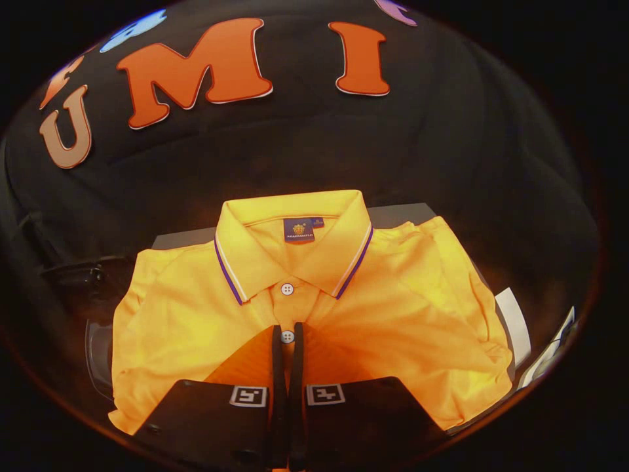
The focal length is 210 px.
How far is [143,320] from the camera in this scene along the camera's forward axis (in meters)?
0.153

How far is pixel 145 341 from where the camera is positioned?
13.5 cm

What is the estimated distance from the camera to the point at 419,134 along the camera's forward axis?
1.715ft

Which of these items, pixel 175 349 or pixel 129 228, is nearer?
pixel 175 349

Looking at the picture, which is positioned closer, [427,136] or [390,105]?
[390,105]

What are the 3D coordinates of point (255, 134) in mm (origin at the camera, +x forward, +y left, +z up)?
(450, 137, 289)

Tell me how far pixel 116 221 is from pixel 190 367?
71.5cm

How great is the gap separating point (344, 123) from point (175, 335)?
1.949 ft

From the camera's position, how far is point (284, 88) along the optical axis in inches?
14.64

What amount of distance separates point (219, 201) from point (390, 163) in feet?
1.749

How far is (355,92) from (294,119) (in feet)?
0.615

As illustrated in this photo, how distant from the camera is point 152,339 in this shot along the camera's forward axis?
139mm

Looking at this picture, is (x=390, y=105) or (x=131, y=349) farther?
(x=390, y=105)

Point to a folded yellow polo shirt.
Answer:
(388,314)

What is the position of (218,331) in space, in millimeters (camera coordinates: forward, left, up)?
(157, 84, -99)

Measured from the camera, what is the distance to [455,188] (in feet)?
2.326

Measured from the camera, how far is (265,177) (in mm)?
545

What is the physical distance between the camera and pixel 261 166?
0.519m
